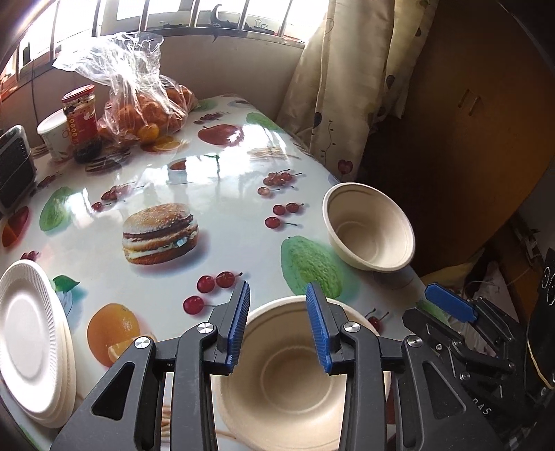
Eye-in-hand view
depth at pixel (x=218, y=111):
438 millimetres
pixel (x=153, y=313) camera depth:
167 millimetres
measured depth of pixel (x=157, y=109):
294 millimetres
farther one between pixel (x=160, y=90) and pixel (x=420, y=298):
Pixel (x=160, y=90)
